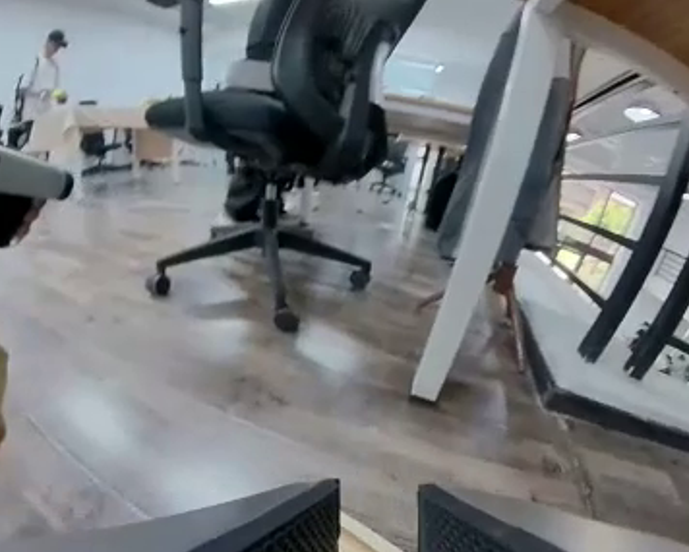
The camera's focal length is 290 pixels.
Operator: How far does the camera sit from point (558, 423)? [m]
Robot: 0.485 m
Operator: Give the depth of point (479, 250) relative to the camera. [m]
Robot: 0.405 m
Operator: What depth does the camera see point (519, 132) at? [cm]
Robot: 33.9 cm
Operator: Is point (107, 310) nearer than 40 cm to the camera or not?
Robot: no
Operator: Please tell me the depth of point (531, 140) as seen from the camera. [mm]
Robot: 339 mm
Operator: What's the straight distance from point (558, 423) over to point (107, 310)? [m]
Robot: 1.147 m
